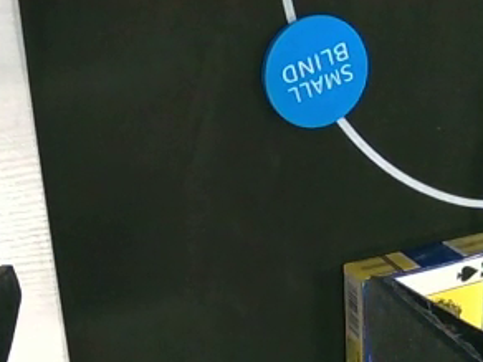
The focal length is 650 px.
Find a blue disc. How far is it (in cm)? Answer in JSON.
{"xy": [318, 57], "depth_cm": 29.1}
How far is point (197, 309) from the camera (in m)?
0.321
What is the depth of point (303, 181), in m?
0.313
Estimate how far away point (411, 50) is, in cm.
30.7
